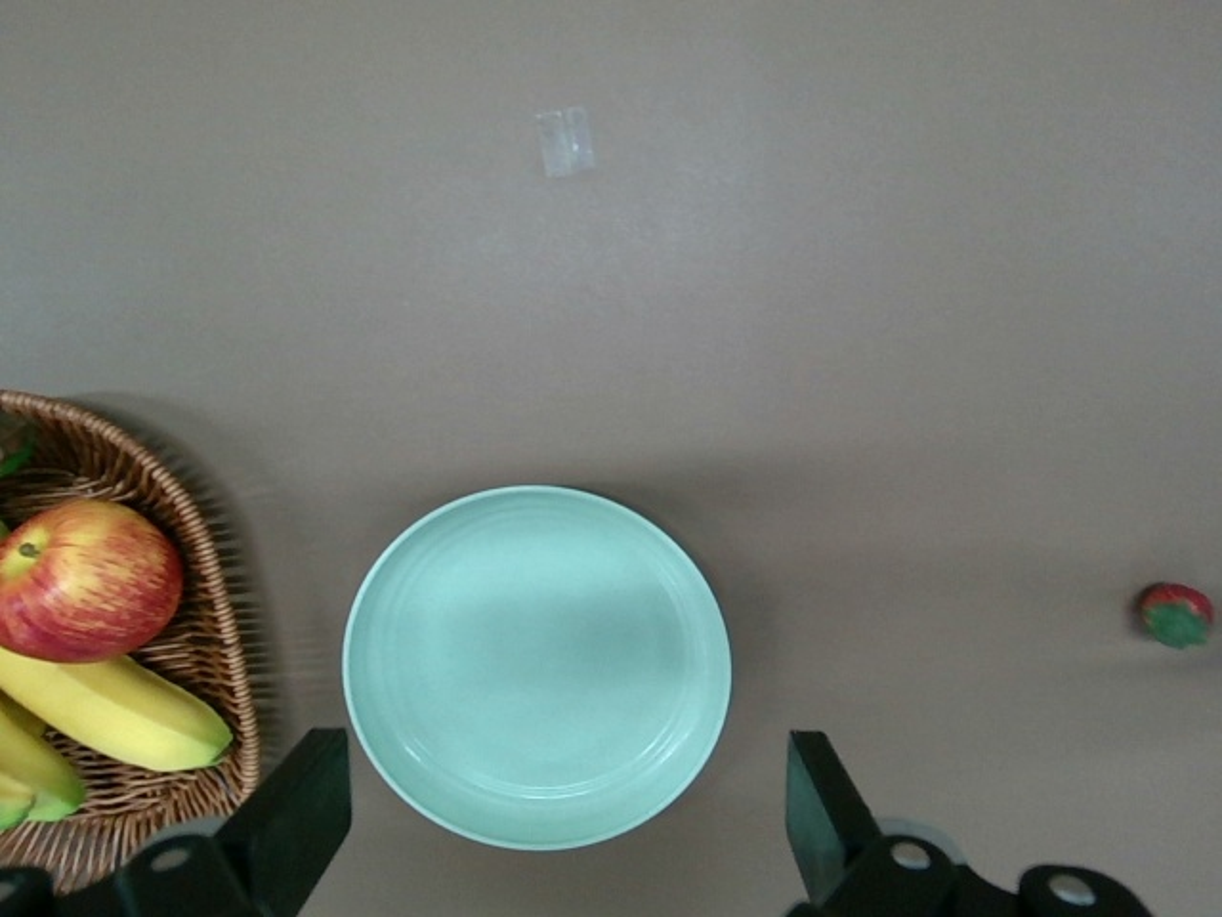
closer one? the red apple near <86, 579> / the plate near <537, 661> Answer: I'd say the red apple.
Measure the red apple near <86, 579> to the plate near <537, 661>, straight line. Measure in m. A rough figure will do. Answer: Best guess: 0.21 meters.
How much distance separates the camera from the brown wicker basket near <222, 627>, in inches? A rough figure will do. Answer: I'd say 14 inches.
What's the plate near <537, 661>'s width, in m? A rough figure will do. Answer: 0.20 meters or so.
